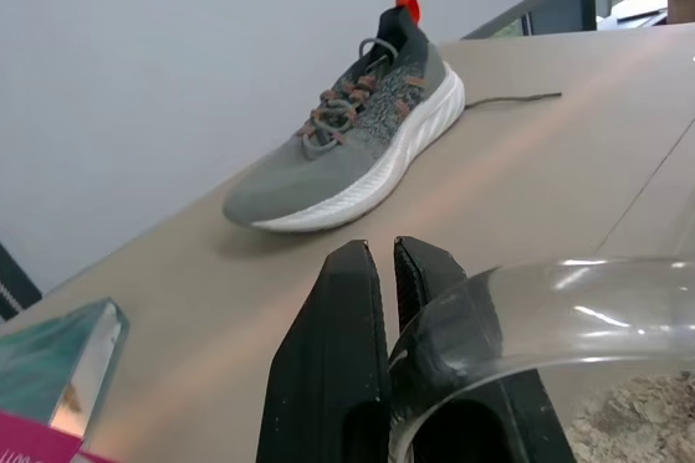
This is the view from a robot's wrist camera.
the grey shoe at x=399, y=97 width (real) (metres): 0.096
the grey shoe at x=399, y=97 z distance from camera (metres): 0.406
